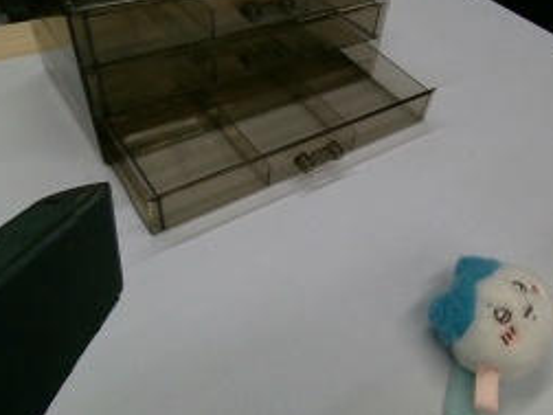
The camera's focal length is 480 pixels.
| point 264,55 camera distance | 32 cm. |
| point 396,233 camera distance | 29 cm. |
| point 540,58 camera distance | 46 cm. |
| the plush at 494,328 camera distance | 21 cm. |
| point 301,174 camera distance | 32 cm. |
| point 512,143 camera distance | 36 cm. |
